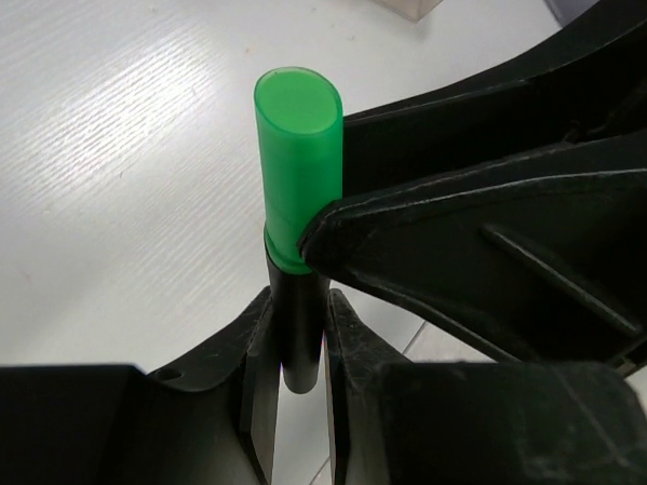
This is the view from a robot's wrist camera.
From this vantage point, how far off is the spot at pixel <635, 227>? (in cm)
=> ~8.4 cm
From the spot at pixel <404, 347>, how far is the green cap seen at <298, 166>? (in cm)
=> ~33.8 cm
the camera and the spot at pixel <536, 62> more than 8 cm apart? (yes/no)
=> yes
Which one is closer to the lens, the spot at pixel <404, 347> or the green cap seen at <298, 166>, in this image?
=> the green cap seen at <298, 166>
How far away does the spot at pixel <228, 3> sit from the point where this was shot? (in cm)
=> ~34.7 cm
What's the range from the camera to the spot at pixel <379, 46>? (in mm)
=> ~413 mm
